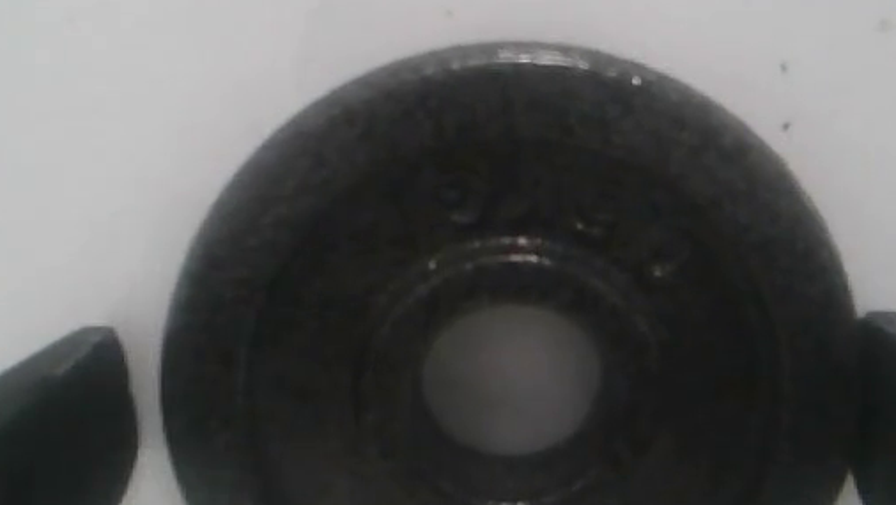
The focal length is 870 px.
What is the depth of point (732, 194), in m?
0.117
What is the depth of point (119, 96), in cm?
12.9
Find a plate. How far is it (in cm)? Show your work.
Position in the image: (310, 367)
Edges: (162, 365), (847, 365)
Size in the image = 847 - 162 = 685 px
True size ≈ 9.6 cm
Depth = focal length · true size / size in the image = 870 · 9.6 / 685 = 12.2 cm
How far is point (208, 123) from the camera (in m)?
0.130
